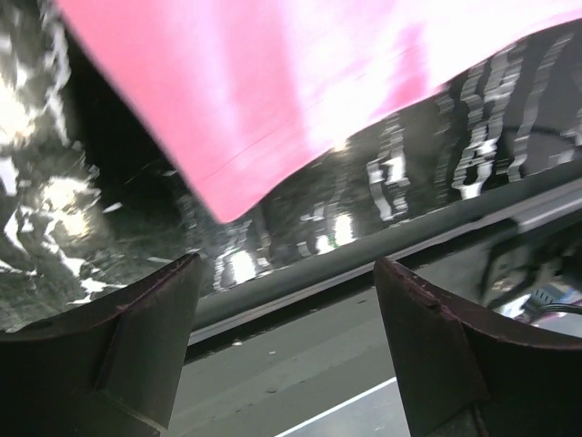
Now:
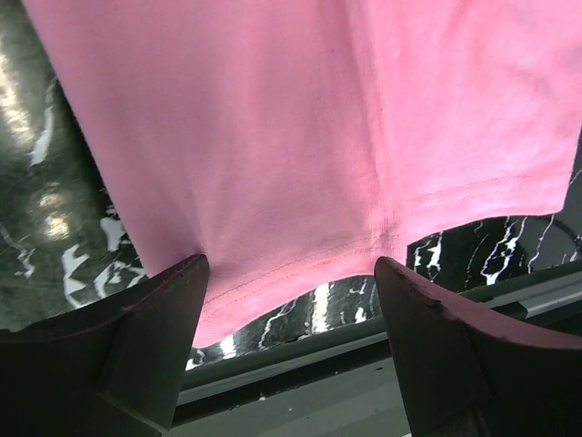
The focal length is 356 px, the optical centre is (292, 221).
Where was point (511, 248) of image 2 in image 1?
[491, 152]
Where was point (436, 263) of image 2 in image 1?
[401, 177]
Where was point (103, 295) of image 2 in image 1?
[18, 246]
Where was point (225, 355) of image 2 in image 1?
hidden
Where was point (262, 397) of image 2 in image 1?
[237, 342]
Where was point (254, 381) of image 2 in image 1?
[226, 327]
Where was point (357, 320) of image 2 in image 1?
[322, 251]
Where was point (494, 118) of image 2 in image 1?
out of view
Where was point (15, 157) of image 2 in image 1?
out of view
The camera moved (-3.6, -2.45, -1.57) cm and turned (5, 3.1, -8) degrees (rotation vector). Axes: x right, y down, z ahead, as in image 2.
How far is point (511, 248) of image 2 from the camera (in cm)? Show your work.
Match in image 1: (491, 152)
Lens distortion: small
With the camera's turn undone = (491, 152) rotated by (-5, -3.1, 8) degrees = (470, 211)
Shift in x = 470 − 511 = -41 px
Pixels from centre = 470 − 292 = 178 px
Depth = (focal length × move right − pixels from centre × move ahead) / shift = (356 × (-3.6) − 178 × (-1.57)) / (-41) = (-1281.6 − (-279.46)) / (-41) = -1002.14 / (-41) = 24.4 cm
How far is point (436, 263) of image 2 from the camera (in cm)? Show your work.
Match in image 1: (401, 177)
Lens distortion: small
With the camera's turn undone = (401, 177) rotated by (-5, -3.1, 8) degrees = (383, 223)
Shift in x = 383 − 436 = -53 px
Pixels from centre = 383 − 292 = 91 px
Depth = (focal length × move right − pixels from centre × move ahead) / shift = (356 × (-3.6) − 91 × (-1.57)) / (-53) = (-1281.6 − (-142.87)) / (-53) = -1138.73 / (-53) = 21.5 cm
